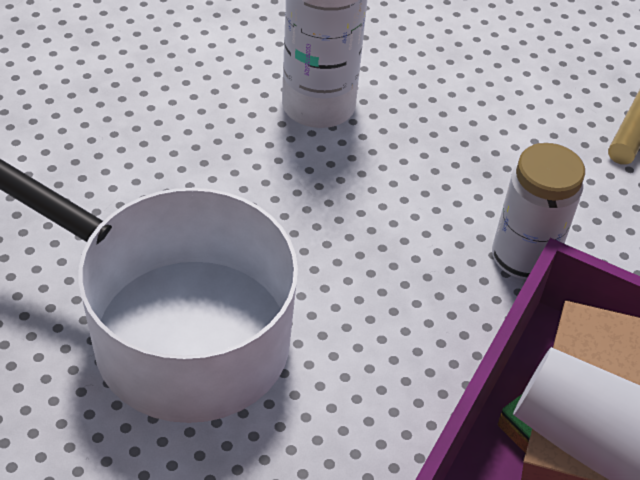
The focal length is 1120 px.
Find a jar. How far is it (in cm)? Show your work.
Position in the image: (537, 206)
Edges: (505, 200), (571, 222)
Size in the image = √((571 − 505)² + (222 − 200)²) = 70 px
Real size ≈ 5.9 cm
Distance = focal length × real size ÷ size in the image = 1120 × 5.9 ÷ 70 = 94.4 cm
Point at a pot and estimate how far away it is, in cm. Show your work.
Position in the image: (180, 296)
Edges: (123, 401), (153, 193)
Size in the image = √((153 − 123)² + (401 − 193)²) = 210 px
Real size ≈ 17.1 cm
Distance = focal length × real size ÷ size in the image = 1120 × 17.1 ÷ 210 = 91.2 cm
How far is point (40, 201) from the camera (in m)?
0.90
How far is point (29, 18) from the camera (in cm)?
120.0
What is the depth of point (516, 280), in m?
1.00
